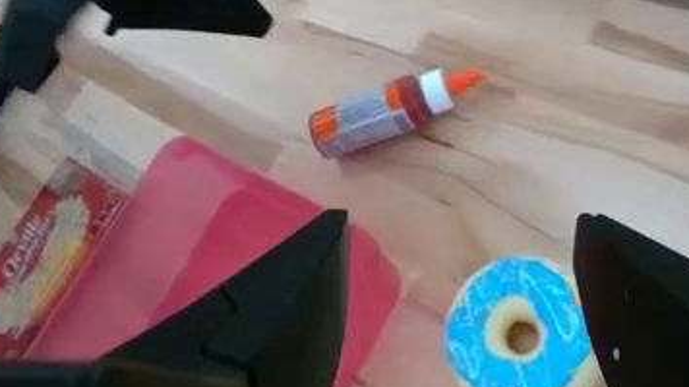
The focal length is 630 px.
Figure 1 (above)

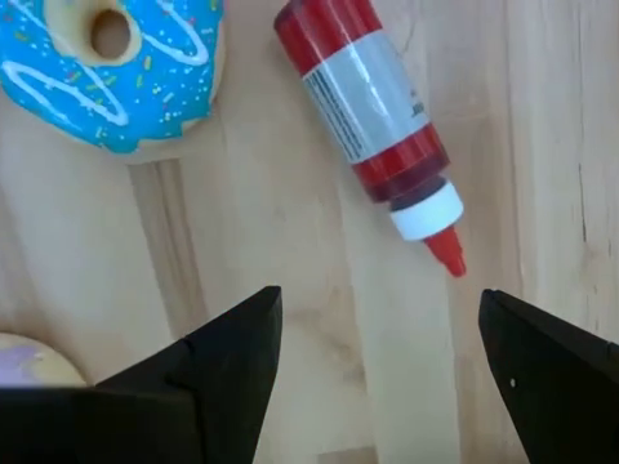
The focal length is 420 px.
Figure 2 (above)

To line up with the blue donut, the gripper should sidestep left.
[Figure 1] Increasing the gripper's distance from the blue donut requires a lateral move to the left.
